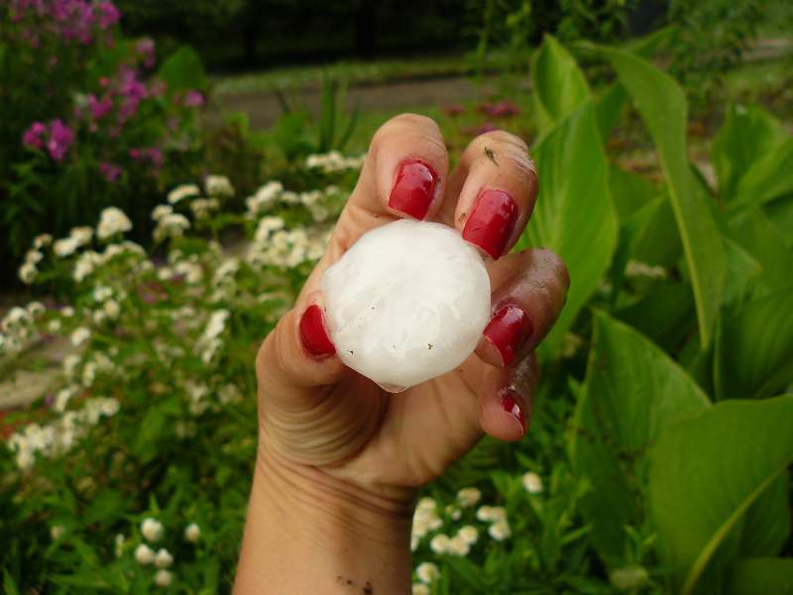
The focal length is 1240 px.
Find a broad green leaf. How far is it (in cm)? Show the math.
Pixel: (677, 172)
Endpoints: (638, 59), (710, 338)
Span in the image = √((710 − 638)² + (338 − 59)²) = 288 px
Actual span ≈ 22.0 cm
Distance from the camera = focal length × actual span ÷ span in the image = 1240 × 22.0 ÷ 288 = 94.7 cm
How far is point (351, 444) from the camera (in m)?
0.749
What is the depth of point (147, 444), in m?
1.028
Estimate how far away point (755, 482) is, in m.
0.840
